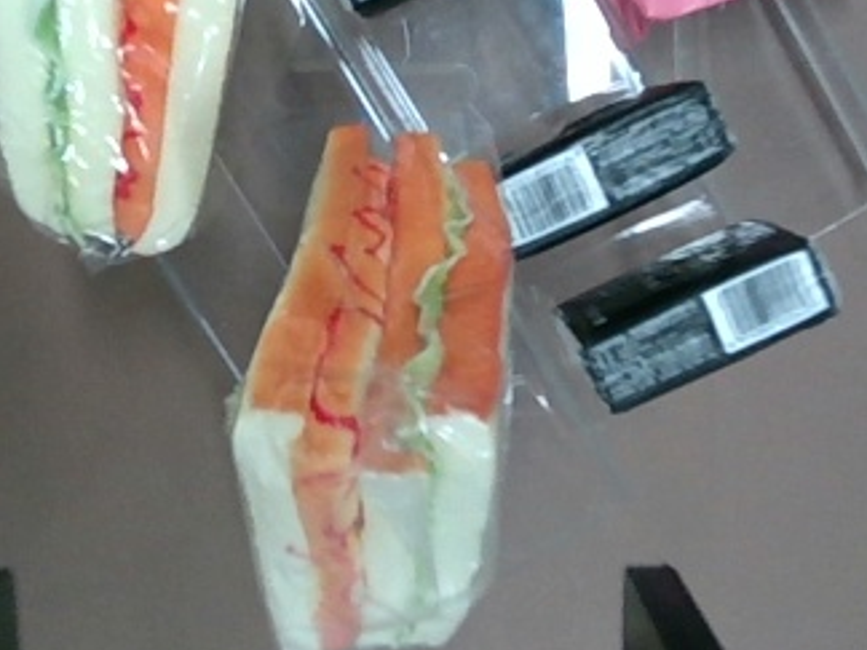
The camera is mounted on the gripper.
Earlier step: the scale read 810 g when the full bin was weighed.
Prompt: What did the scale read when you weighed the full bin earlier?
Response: The scale read 810 g.

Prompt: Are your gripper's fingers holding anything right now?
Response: No, nothing.

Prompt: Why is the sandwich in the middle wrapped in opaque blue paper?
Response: It isn't in blue paper; its wrapping is clear plastic.

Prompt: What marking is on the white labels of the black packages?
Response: Barcodes

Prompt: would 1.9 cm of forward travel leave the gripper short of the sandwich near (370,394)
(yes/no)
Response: yes

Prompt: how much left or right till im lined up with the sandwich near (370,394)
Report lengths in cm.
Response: right: 0.5 cm

